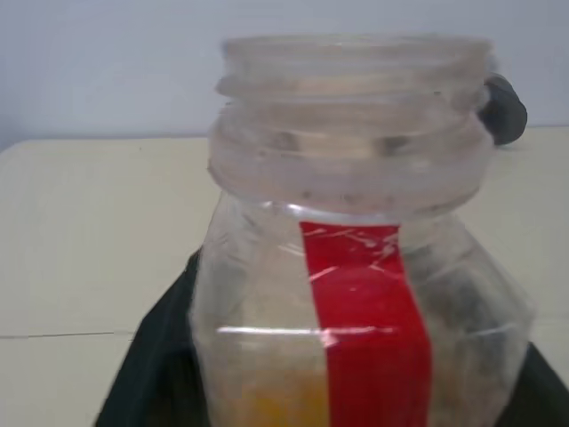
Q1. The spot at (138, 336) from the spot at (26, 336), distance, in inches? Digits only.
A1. 8.1

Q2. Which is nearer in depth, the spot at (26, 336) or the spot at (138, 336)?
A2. spot at (138, 336)

